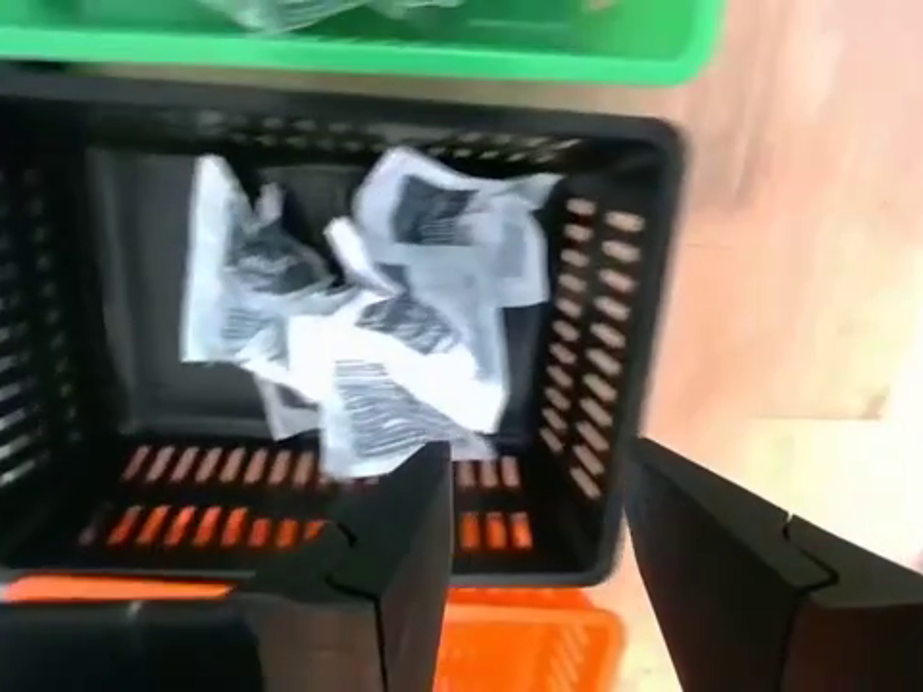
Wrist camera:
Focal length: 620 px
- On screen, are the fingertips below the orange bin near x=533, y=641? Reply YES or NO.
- NO.
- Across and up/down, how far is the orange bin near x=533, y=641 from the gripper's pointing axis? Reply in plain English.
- The in-plane displacement from the gripper axis to the orange bin near x=533, y=641 amounts to 6 mm right and 80 mm down.
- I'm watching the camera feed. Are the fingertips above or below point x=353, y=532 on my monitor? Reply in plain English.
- In the photo, the fingertips are above point x=353, y=532.
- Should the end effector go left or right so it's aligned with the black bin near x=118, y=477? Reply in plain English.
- To reach the black bin near x=118, y=477, the hand has to go left.
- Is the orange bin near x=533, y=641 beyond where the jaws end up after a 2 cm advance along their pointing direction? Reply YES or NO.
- YES
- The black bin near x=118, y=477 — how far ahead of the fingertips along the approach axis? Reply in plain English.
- Moving straight along its axis, the tool tip reaches the level of the black bin near x=118, y=477 after 51 mm.
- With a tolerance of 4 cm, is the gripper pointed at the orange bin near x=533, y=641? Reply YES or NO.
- NO
